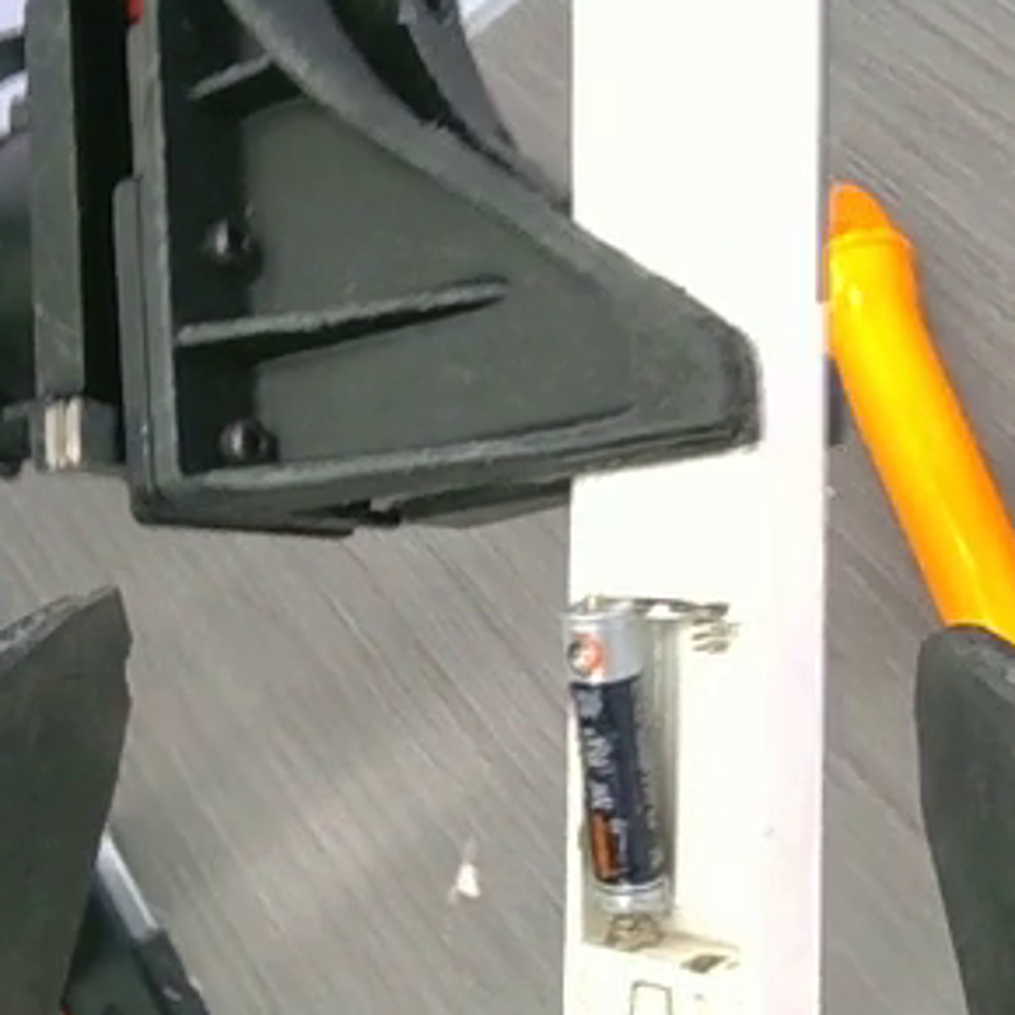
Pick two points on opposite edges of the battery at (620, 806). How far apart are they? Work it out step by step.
Actual size ≈ 4.5 cm
Edges: (611, 599), (627, 938)
Size in pixels = √((627 − 611)² + (938 − 599)²) = 339 px
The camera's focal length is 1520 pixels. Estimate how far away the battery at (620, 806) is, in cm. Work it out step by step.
Depth = focal length × actual size ÷ size in pixels = 1520 × 4.5 ÷ 339 = 20.2 cm
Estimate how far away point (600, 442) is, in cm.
19.4
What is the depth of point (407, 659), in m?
0.567
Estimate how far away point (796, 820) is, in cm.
19.8
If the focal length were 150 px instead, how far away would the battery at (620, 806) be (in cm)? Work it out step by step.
Depth = focal length × actual size ÷ size in pixels = 150 × 4.5 ÷ 339 = 2.0 cm
